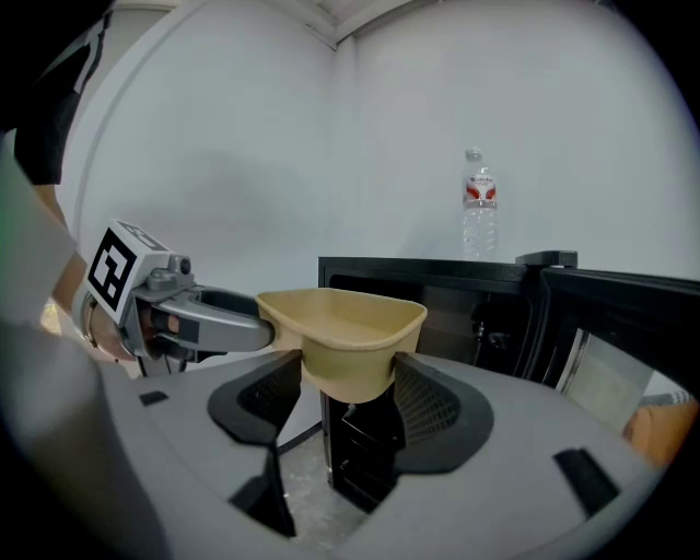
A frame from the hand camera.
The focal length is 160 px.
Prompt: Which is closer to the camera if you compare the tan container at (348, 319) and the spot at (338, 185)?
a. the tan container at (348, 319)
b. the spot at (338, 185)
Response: a. the tan container at (348, 319)

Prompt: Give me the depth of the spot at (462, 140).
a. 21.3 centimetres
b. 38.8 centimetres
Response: b. 38.8 centimetres

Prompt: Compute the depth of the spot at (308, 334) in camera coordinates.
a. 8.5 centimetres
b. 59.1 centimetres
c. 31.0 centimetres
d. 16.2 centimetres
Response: a. 8.5 centimetres

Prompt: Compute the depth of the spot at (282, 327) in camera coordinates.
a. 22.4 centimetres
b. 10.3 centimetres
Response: b. 10.3 centimetres

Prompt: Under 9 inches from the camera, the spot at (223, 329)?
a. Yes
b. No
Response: a. Yes

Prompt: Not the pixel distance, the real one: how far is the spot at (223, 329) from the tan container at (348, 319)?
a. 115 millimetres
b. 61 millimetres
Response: a. 115 millimetres

